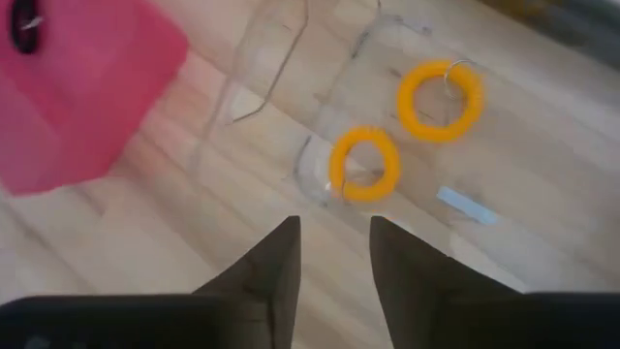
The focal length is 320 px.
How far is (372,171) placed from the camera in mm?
226

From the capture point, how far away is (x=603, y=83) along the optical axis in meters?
0.18

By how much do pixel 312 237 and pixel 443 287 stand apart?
0.604 ft

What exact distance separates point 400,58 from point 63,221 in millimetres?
355

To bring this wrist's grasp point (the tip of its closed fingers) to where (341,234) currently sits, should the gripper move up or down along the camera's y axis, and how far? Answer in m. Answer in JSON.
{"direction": "down", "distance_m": 0.025}

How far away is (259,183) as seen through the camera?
0.829 ft

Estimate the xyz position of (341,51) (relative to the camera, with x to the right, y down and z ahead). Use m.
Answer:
(0.025, -0.091, 0.227)

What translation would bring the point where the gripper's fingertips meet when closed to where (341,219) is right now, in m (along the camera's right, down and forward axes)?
(0.016, 0.014, 0.126)

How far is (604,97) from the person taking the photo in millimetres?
185

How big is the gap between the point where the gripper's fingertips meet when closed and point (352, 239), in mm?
130

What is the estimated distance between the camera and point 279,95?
0.24m

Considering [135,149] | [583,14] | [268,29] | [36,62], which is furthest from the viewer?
[36,62]

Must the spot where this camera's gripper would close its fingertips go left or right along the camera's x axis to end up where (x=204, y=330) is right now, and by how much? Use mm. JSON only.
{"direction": "left", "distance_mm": 22}

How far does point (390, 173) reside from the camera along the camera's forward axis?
0.716 ft

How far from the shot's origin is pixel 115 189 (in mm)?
296

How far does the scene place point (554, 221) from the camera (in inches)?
7.74

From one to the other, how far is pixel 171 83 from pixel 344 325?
0.24 metres

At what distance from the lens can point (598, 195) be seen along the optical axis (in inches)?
7.45

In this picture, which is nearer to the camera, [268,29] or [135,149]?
[268,29]

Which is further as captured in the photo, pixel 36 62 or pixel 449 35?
pixel 36 62

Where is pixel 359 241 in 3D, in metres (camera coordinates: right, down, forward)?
(0.039, 0.048, 0.232)

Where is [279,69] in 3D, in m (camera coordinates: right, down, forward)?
(-0.021, -0.083, 0.242)

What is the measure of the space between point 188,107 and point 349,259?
18.3 centimetres

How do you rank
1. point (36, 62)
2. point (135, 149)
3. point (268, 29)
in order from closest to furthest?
point (268, 29) < point (135, 149) < point (36, 62)

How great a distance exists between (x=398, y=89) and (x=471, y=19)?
0.06 metres

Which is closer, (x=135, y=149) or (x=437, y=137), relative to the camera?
(x=437, y=137)

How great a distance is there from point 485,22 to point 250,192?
0.670ft
